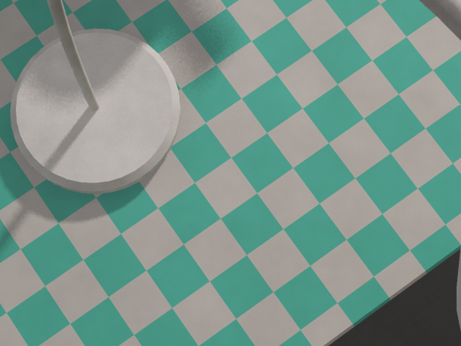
Please report the distance between the lens and the spot at (48, 100).
[a] 243.2 centimeters
[b] 66.6 centimeters
[c] 464.9 centimeters
[d] 127.2 centimeters
[b]
the depth at the spot at (307, 220)?
[a] 31.0 centimeters
[b] 66.5 centimeters
[b]
I'd like the distance from the camera to the spot at (31, 68).
[a] 39.7 centimeters
[b] 191.3 centimeters
[c] 67.1 centimeters
[d] 113.3 centimeters
[c]
